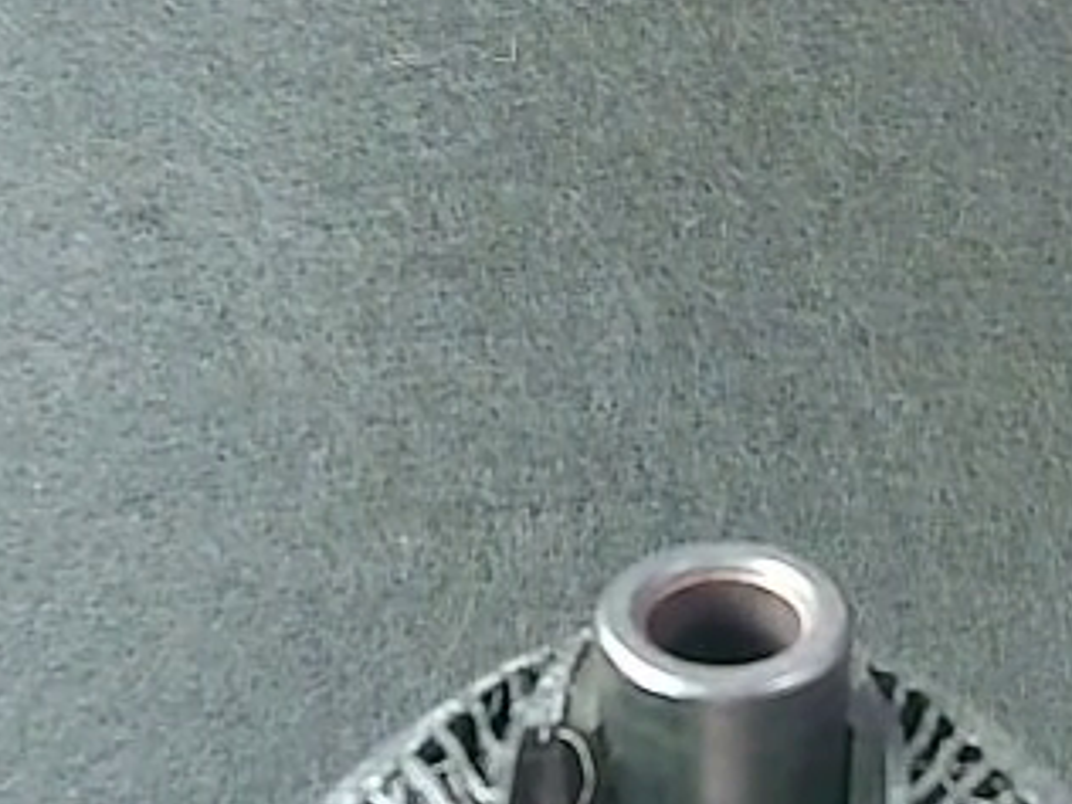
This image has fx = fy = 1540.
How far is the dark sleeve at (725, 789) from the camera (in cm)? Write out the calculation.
True span ≈ 2.0 cm
Edges: (594, 783), (849, 796)
Span in the image = √((849 - 594)² + (796 - 783)²) = 255 px
Depth = focal length × true span / span in the image = 1540 × 2.0 / 255 = 12.1 cm
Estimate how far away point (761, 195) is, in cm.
25.1
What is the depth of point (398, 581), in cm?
20.8
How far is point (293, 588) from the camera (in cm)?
20.6
